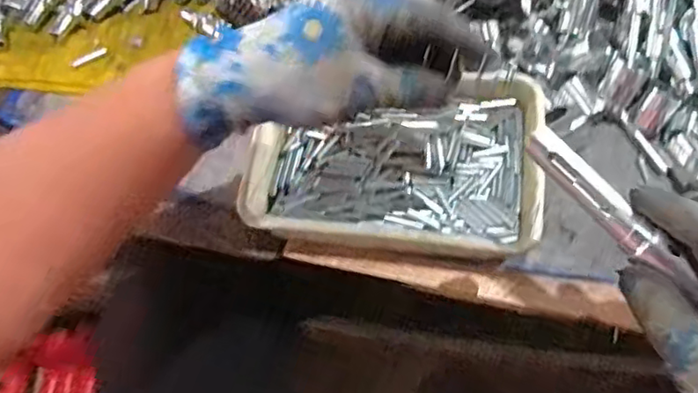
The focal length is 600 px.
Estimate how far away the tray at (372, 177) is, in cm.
43.9
